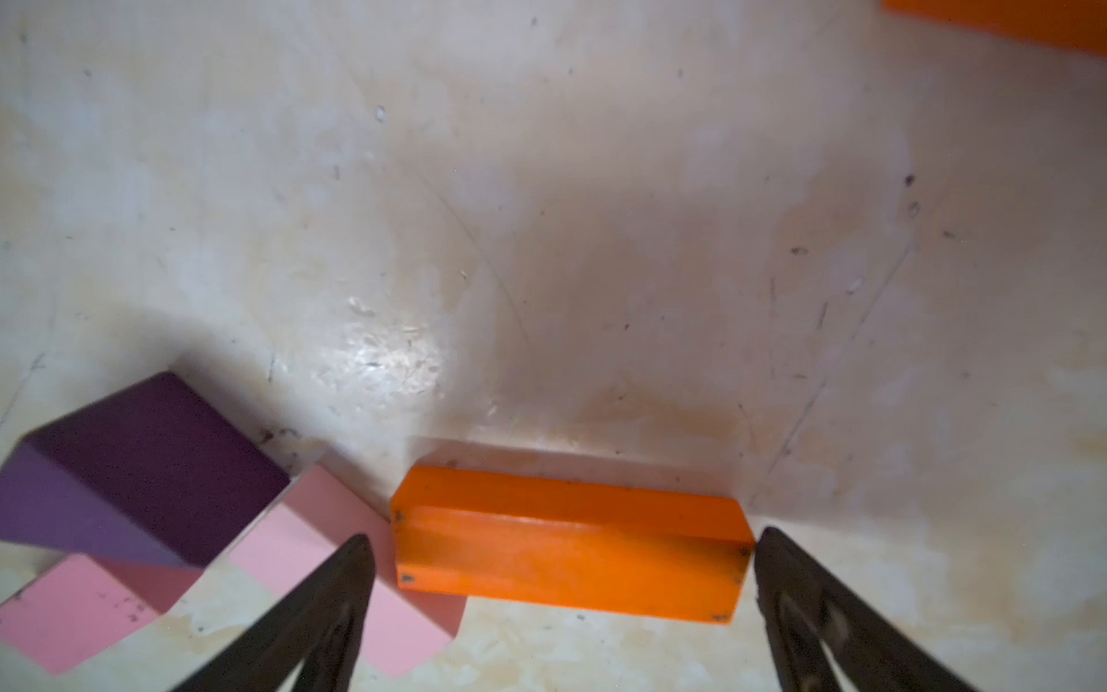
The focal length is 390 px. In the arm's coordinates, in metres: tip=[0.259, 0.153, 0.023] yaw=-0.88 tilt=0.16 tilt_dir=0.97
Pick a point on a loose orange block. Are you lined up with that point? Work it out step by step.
Loose orange block: at (568, 551)
Where the gripper would land: (555, 557)
Gap right in the picture ~ 0.004 m
Gap up in the picture ~ 0.002 m
Picture right, in the arm's axes = (cos(yaw), sin(yaw)) = (cos(-0.88), sin(-0.88)) = (0.637, -0.771)
Picture up, in the arm's axes = (-sin(yaw), cos(yaw)) = (0.771, 0.637)
Move = gap right * picture right + gap up * picture up = 0.004 * (0.637, -0.771) + 0.002 * (0.771, 0.637) = (0.004, -0.002) m
Goal = tip + move = (0.259, 0.153) + (0.004, -0.002) = (0.263, 0.151) m
Length of the move = sqrt(0.004**2 + (-0.002)**2) = 0.004 m
Lined up (within 0.02 m)? 0.004 < 0.02, so yes
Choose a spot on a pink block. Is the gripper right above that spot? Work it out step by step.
Pink block: at (396, 629)
Where the gripper would land: (555, 557)
Gap right in the picture ~ -0.045 m
Gap up in the picture ~ -0.030 m
Picture right, in the arm's axes = (cos(yaw), sin(yaw)) = (cos(-0.88), sin(-0.88)) = (0.637, -0.771)
Picture up, in the arm's axes = (-sin(yaw), cos(yaw)) = (0.771, 0.637)
Move = gap right * picture right + gap up * picture up = -0.045 * (0.637, -0.771) + (-0.030) * (0.771, 0.637) = (-0.052, 0.016) m
Goal = tip + move = (0.259, 0.153) + (-0.052, 0.016) = (0.207, 0.169) m
Length of the move = sqrt((-0.052)**2 + 0.016**2) = 0.054 m
Lined up (within 0.02 m)? 0.054 >= 0.02, so no
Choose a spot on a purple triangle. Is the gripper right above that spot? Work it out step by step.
Purple triangle: at (137, 467)
Where the gripper would land: (555, 557)
Gap right in the picture ~ -0.094 m
Gap up in the picture ~ 0.024 m
Picture right, in the arm's axes = (cos(yaw), sin(yaw)) = (cos(-0.88), sin(-0.88)) = (0.637, -0.771)
Picture up, in the arm's axes = (-sin(yaw), cos(yaw)) = (0.771, 0.637)
Move = gap right * picture right + gap up * picture up = -0.094 * (0.637, -0.771) + 0.024 * (0.771, 0.637) = (-0.041, 0.088) m
Goal = tip + move = (0.259, 0.153) + (-0.041, 0.088) = (0.218, 0.241) m
Length of the move = sqrt((-0.041)**2 + 0.088**2) = 0.097 m
Lined up (within 0.02 m)? 0.097 >= 0.02, so no
